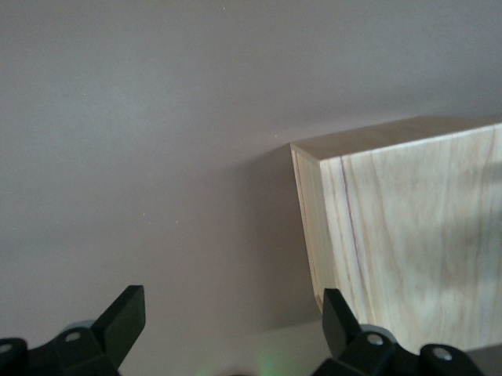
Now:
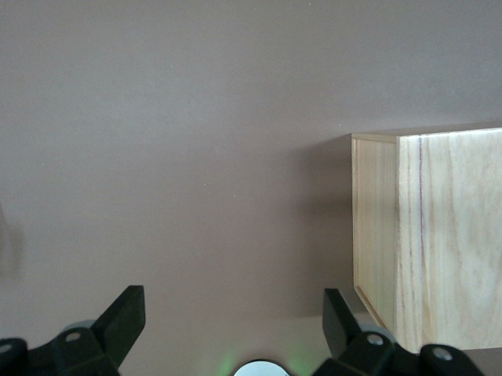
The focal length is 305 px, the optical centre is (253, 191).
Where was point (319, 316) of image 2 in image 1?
[285, 328]
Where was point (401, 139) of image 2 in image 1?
[321, 163]
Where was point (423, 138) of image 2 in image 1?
[344, 159]
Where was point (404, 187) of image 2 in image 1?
[332, 213]
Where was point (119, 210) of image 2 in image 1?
[60, 250]
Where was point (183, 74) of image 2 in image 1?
[101, 102]
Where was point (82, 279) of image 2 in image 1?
[35, 324]
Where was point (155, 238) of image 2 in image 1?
[104, 274]
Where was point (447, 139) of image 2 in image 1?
[370, 157]
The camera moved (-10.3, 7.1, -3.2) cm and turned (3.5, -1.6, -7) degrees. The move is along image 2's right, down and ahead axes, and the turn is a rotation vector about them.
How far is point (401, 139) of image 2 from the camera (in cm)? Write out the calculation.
Match in image 1: (321, 163)
Lens distortion: small
With the camera's turn undone = (321, 163) rotated by (-3.5, 1.6, 7) degrees = (332, 191)
Parallax in x = 332 - 401 = -69 px
Pixels from centre = 332 - 253 = 79 px
Depth = (focal length × move right - pixels from centre × move ahead) / parallax = (305 × (-10.3) - 79 × (-3.2)) / (-69) = (-3141.5 - (-252.8)) / (-69) = -2888.7 / (-69) = 41.9 cm
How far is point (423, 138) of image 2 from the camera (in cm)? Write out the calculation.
Match in image 1: (344, 159)
Lens distortion: small
With the camera's turn undone = (344, 159) rotated by (-3.5, 1.6, 7) degrees = (355, 189)
Parallax in x = 355 - 423 = -68 px
Pixels from centre = 355 - 253 = 102 px
Depth = (focal length × move right - pixels from centre × move ahead) / parallax = (305 × (-10.3) - 102 × (-3.2)) / (-68) = (-3141.5 - (-326.4)) / (-68) = -2815.1 / (-68) = 41.4 cm
